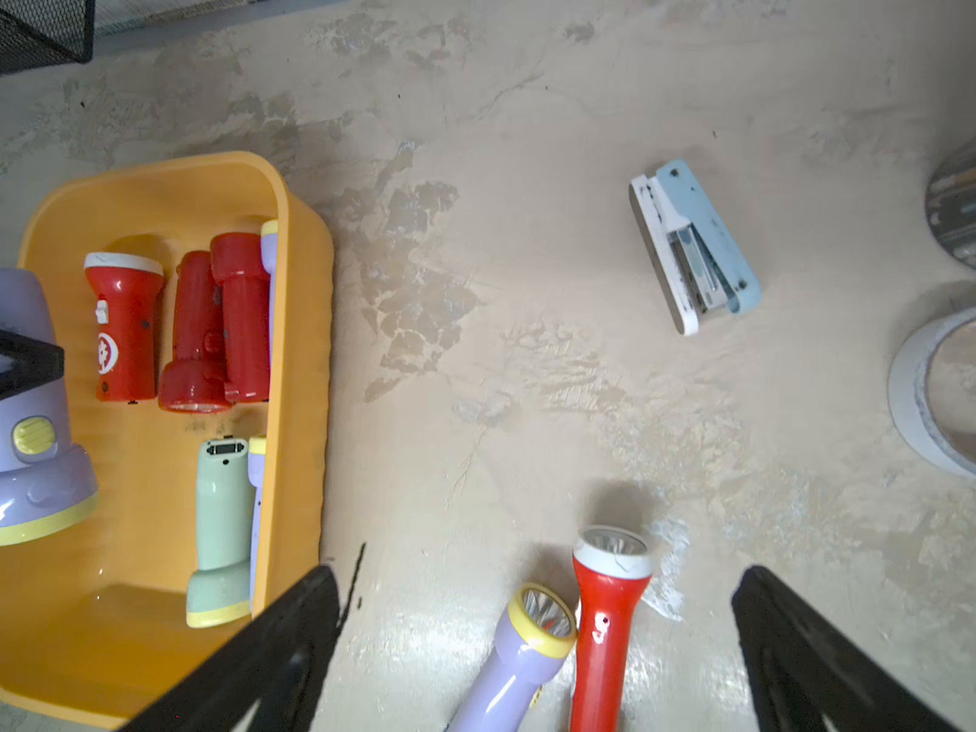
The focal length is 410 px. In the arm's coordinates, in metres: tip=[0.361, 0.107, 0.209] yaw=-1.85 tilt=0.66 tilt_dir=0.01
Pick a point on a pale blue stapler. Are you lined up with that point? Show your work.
Pale blue stapler: at (706, 276)
Spot straight below the gripper: (601, 492)
Error right in the picture ≈ 0.070 m
Error up in the picture ≈ 0.129 m
Picture right, in the arm's axes = (cos(yaw), sin(yaw)) = (cos(-1.85), sin(-1.85)) = (-0.276, -0.961)
Picture up, in the arm's axes = (-sin(yaw), cos(yaw)) = (0.961, -0.276)
Move = error right × picture right + error up × picture up = 0.070 × (-0.276, -0.961) + 0.129 × (0.961, -0.276) = (0.105, -0.103) m
New position = tip + move = (0.361, 0.107) + (0.105, -0.103) = (0.466, 0.004) m
Length of the move = √(0.105² + (-0.103)²) = 0.147 m
Lined up (within 0.02 m)? 0.147 ≥ 0.02, so no
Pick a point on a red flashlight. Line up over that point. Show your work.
Red flashlight: at (125, 278)
Spot straight below the gripper: (601, 492)
Error right in the picture ≈ -0.387 m
Error up in the picture ≈ 0.152 m
Picture right, in the arm's axes = (cos(yaw), sin(yaw)) = (cos(-1.85), sin(-1.85)) = (-0.276, -0.961)
Picture up, in the arm's axes = (-sin(yaw), cos(yaw)) = (0.961, -0.276)
Move = error right × picture right + error up × picture up = -0.387 × (-0.276, -0.961) + 0.152 × (0.961, -0.276) = (0.253, 0.330) m
New position = tip + move = (0.361, 0.107) + (0.253, 0.330) = (0.614, 0.437) m
Length of the move = √(0.253² + 0.330²) = 0.416 m
Lined up before the move (within 0.02 m)? 0.416 ≥ 0.02, so no
